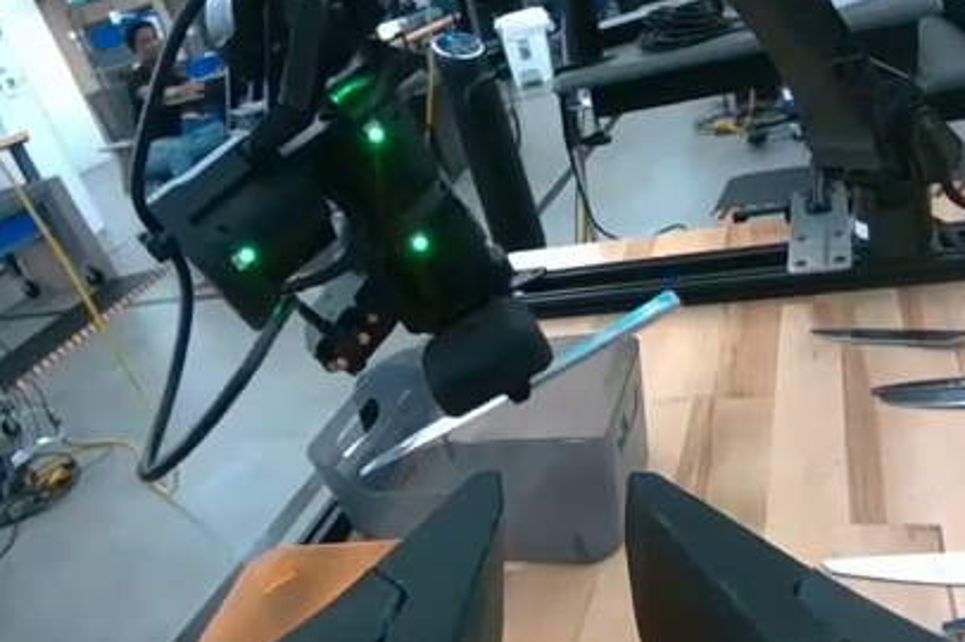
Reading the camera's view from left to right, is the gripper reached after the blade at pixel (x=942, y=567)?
no

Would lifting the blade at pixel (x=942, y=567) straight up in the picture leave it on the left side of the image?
no

